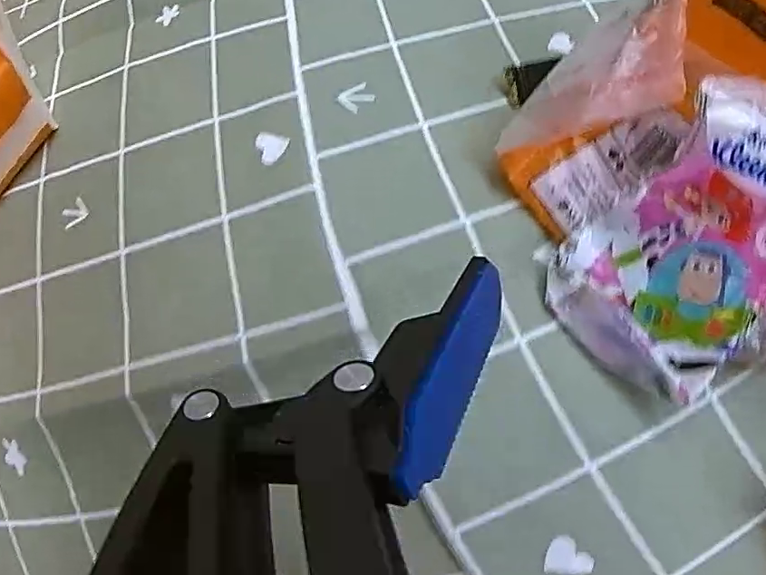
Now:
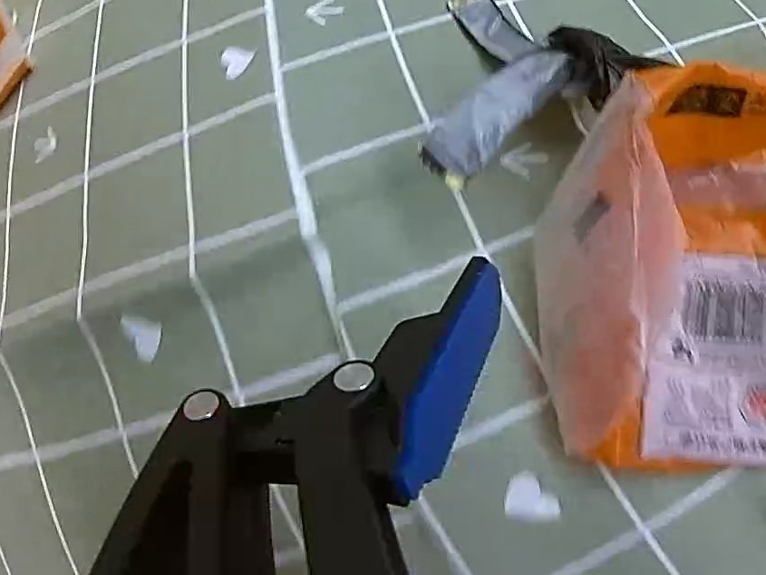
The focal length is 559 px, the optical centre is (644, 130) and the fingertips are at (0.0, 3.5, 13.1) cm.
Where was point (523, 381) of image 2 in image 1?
[559, 455]
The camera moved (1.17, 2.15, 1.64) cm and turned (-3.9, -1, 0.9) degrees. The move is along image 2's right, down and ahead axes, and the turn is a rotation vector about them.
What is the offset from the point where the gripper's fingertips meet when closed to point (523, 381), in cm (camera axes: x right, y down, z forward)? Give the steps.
In image 1: (559, 455)
Lens distortion: large, but it has little effect on this depth
Without the rotation = (559, 455) rotated by (3.9, 1, -0.9) degrees = (576, 406)
Disparity in x = 576 - 523 = 53 px
Pixels from centre = 576 - 644 = -68 px
Depth = (focal length × move right - pixels from centre × move ahead) / disparity = (559 × 1.17 - (-68) × 1.64) / 53 = (654.03 - (-111.52)) / 53 = 765.55 / 53 = 14.4 cm
Right of the camera ≈ -3.4 cm
Down from the camera ≈ 7.1 cm
Offset = (right, down, depth) - fingertips = (-3.4, 7.1, 14.4) - (0.0, 3.5, 13.1) = (-3.4, 3.6, 1.3) cm
Would closing now pinch that exact spot? no
